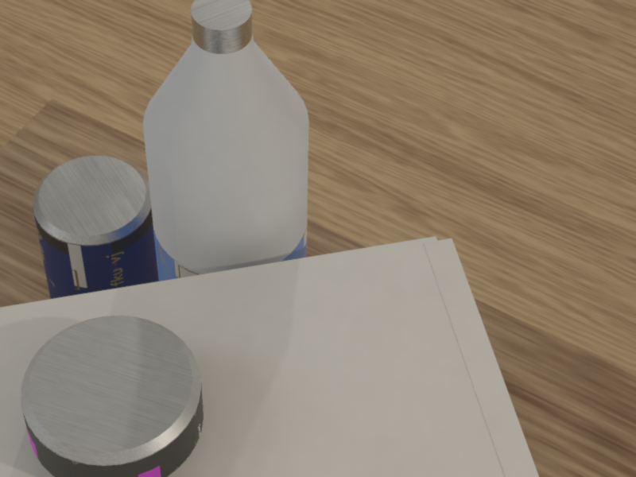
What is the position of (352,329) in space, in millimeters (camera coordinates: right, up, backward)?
(18, -47, -775)

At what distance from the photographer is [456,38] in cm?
207.9

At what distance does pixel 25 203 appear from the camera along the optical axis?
1067 millimetres

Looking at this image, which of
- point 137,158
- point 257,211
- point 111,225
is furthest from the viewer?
point 137,158

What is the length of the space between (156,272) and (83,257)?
68 mm

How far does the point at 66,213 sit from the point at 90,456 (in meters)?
0.264

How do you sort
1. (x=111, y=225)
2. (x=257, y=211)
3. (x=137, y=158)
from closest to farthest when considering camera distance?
(x=257, y=211) < (x=111, y=225) < (x=137, y=158)

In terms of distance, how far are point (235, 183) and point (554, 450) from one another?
303mm

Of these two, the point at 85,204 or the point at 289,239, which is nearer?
the point at 289,239

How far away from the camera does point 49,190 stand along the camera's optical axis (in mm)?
929

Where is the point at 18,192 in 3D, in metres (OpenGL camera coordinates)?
(-0.214, 0.033, -1.074)

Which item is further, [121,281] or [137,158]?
[137,158]

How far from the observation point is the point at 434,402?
0.747 metres

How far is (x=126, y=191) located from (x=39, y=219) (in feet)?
0.182

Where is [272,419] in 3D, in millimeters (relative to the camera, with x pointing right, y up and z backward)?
(-22, -89, -739)

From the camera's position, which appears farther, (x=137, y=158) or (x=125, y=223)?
(x=137, y=158)

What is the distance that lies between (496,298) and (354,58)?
1.448ft

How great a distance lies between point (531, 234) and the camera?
1854mm

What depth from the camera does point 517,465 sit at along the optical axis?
72.4 cm

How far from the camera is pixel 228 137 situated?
76.2 cm

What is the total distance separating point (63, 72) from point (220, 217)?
1.281 metres

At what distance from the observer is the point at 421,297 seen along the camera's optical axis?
0.789m

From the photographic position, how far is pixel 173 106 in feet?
2.521
